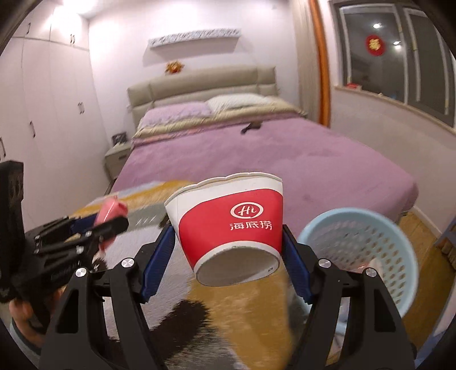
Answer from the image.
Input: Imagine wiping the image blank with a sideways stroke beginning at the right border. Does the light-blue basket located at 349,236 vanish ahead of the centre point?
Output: yes
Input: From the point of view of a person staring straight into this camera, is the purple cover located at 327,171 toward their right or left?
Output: left
